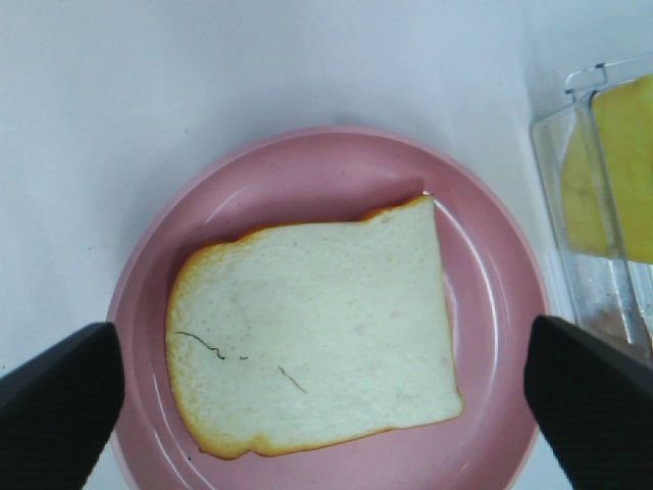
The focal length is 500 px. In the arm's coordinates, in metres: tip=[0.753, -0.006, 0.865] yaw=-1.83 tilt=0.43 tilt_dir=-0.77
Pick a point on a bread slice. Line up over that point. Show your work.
Bread slice: pixel (309, 332)
Going straight down, the gripper lands at: (266, 293)
Gap right in the image ≈ 0.020 m
Gap up in the image ≈ -0.018 m
Image right, in the arm's axes = (cos(yaw), sin(yaw)) = (cos(-1.83), sin(-1.83)) = (-0.256, -0.967)
Image up, in the arm's axes = (-sin(yaw), cos(yaw)) = (0.967, -0.256)
Move = gap right × image right + gap up × image up = 0.020 × (-0.256, -0.967) + (-0.018) × (0.967, -0.256) = (-0.023, -0.015) m
New position = tip + move = (0.753, -0.006) + (-0.023, -0.015) = (0.730, -0.021) m
Length of the move = √((-0.023)² + (-0.015)²) = 0.027 m
Lined up already (within 0.02 m)? 0.027 ≥ 0.02, so no
